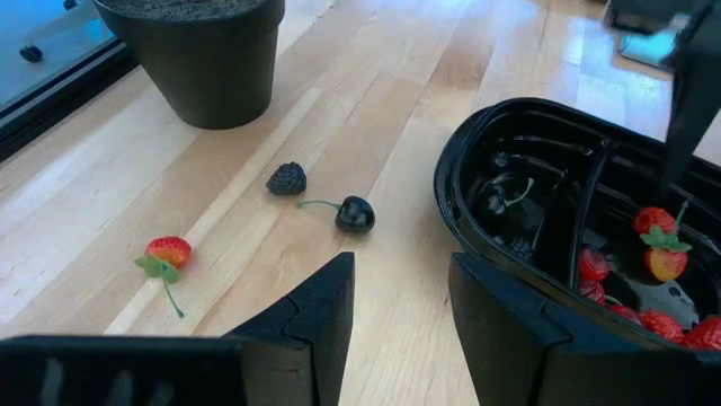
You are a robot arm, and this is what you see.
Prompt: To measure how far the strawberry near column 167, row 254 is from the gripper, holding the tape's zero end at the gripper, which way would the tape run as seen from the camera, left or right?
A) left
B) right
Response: A

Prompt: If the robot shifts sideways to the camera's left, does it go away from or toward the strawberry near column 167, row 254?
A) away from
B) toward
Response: B

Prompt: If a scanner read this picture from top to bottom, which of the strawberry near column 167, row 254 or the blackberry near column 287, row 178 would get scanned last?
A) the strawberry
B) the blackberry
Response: A

